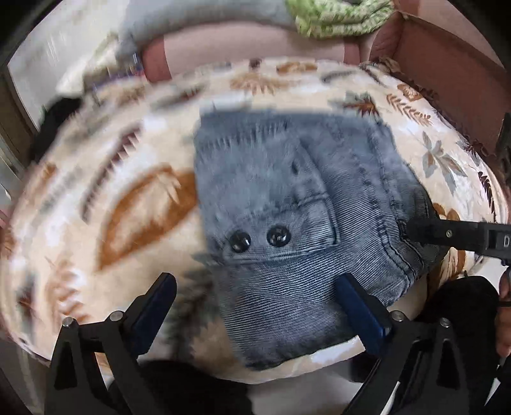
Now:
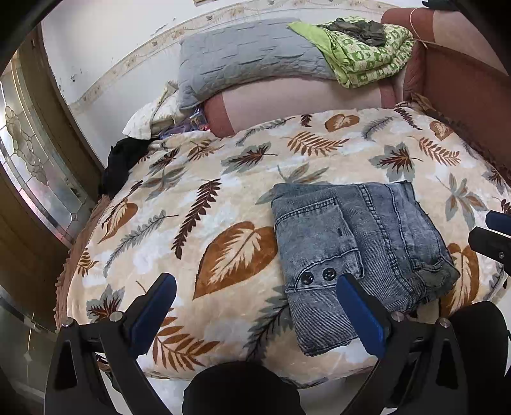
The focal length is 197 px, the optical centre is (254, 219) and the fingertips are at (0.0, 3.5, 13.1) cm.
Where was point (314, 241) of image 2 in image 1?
[251, 181]
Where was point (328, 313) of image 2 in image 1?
[282, 306]
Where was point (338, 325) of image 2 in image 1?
[302, 330]
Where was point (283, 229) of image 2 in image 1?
[205, 163]
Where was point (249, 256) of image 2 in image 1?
[163, 211]
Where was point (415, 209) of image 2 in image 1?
[396, 155]
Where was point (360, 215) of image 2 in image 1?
[326, 147]
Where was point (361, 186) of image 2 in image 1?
[323, 115]
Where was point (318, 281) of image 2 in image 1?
[259, 248]
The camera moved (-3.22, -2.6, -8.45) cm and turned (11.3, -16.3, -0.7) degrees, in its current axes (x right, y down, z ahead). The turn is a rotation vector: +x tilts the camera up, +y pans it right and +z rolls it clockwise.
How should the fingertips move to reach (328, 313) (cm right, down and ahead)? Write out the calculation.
Match in image 1: (282, 306)
Lens distortion: too large to triangulate
Depth ~ 16.5 cm
Right of the camera ~ 7.2 cm
Down from the camera ~ 9.1 cm
Offset = (right, down, depth) - fingertips = (7.2, 9.1, 16.5) - (0.0, 3.5, 13.1) = (7.2, 5.6, 3.4) cm
If I closed now, would that point be between the fingertips? no
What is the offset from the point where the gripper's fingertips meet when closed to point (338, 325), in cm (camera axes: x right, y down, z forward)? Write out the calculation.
Match in image 1: (302, 330)
Lens distortion: too large to triangulate
Depth ~ 15.2 cm
Right of the camera ~ 7.9 cm
Down from the camera ~ 9.9 cm
Offset = (right, down, depth) - fingertips = (7.9, 9.9, 15.2) - (0.0, 3.5, 13.1) = (7.9, 6.4, 2.1) cm
If I closed now, would that point be between the fingertips? no
